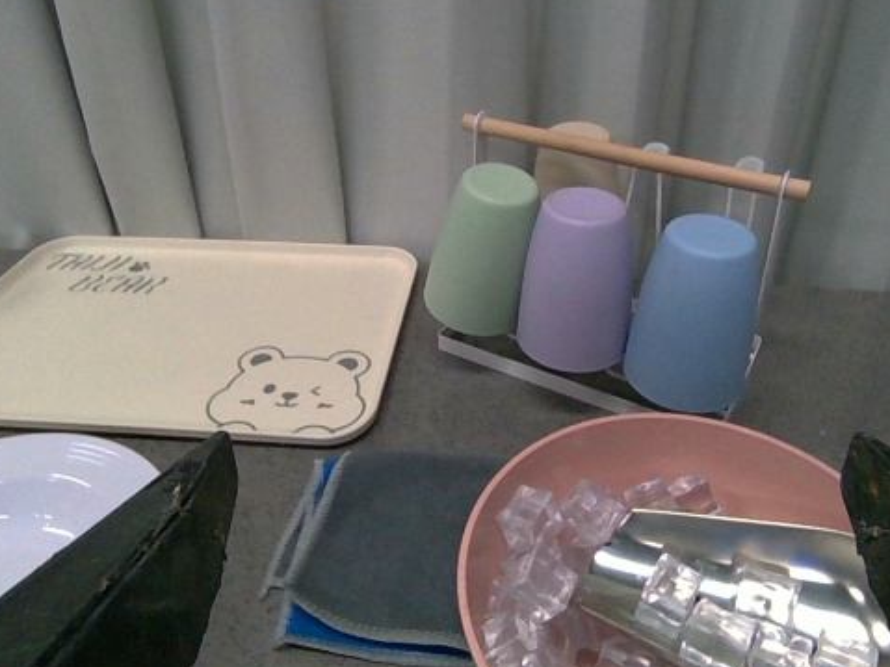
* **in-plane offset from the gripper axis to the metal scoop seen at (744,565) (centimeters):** 11 to the right, 19 down
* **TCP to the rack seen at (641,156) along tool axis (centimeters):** 41
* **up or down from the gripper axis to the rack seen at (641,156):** down
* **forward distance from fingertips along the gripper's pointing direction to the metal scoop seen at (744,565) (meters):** 0.14
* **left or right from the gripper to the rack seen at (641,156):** right
